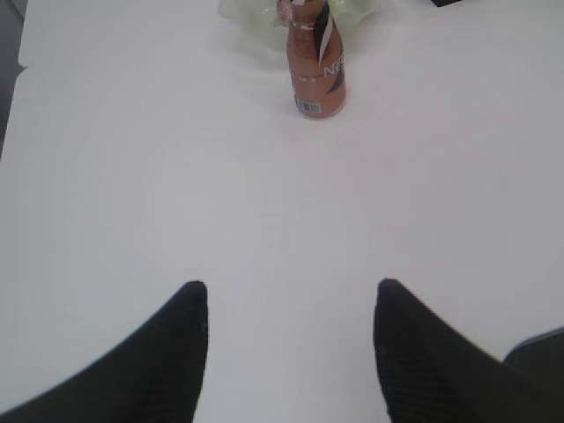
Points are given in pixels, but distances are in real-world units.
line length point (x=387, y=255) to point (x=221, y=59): 14.1in
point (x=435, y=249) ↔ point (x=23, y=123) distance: 20.7in
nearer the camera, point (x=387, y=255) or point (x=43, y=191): point (x=387, y=255)
